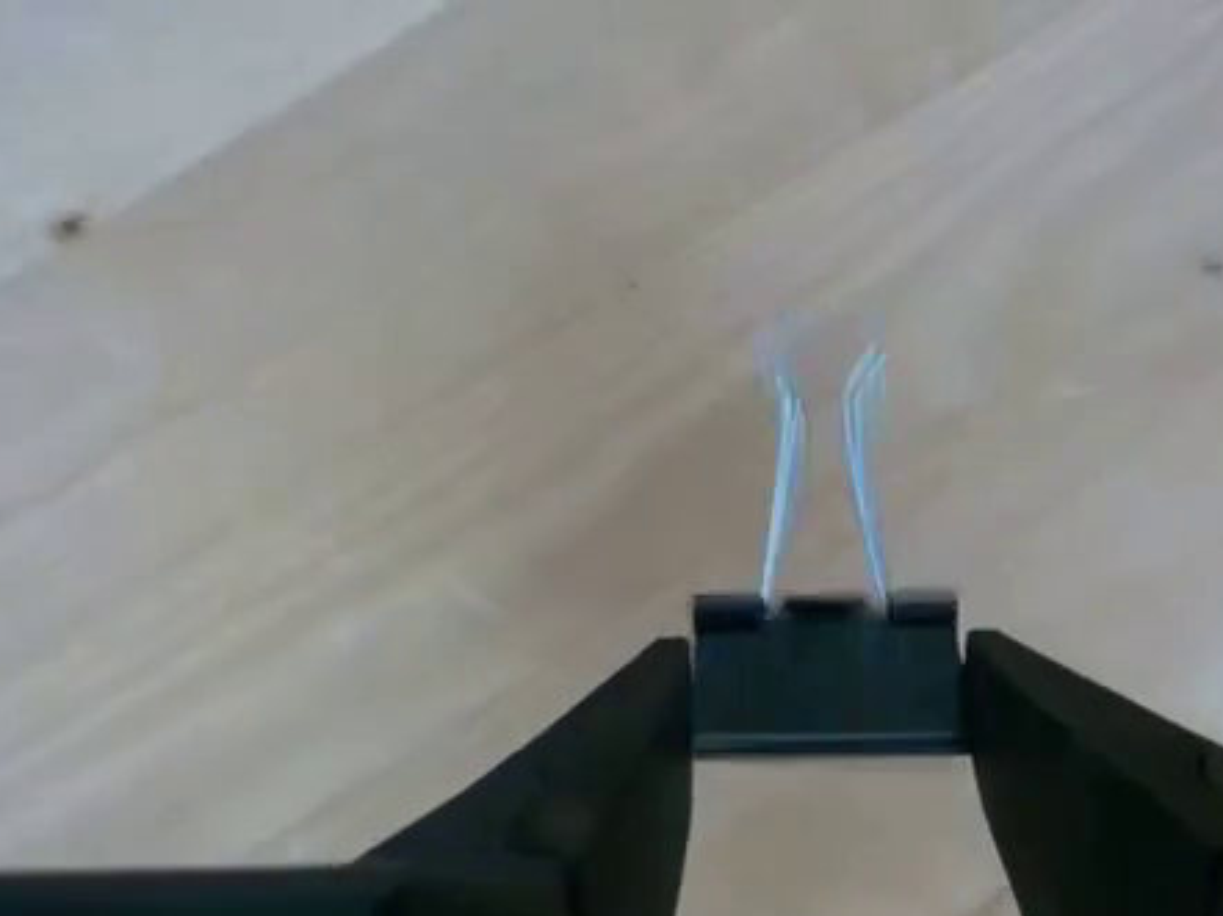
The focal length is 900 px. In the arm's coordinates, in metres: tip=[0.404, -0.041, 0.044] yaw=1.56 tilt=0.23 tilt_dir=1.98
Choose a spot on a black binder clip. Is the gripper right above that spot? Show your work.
Black binder clip: at (823, 679)
Spot straight below the gripper: (820, 663)
Offset right in the picture ≈ -0.002 m
Offset up in the picture ≈ 0.002 m
Picture right, in the arm's axes = (cos(yaw), sin(yaw)) = (cos(1.56), sin(1.56)) = (0.011, 1.000)
Picture up, in the arm's axes = (-sin(yaw), cos(yaw)) = (-1.000, 0.011)
Move = offset right × picture right + offset up × picture up = -0.002 × (0.011, 1.000) + 0.002 × (-1.000, 0.011) = (-0.002, -0.002) m
Target = tip + move = (0.404, -0.041) + (-0.002, -0.002) = (0.402, -0.043) m
Distance to move = √((-0.002)² + (-0.002)²) = 0.003 m
Lined up (within 0.02 m)? 0.003 < 0.02, so yes
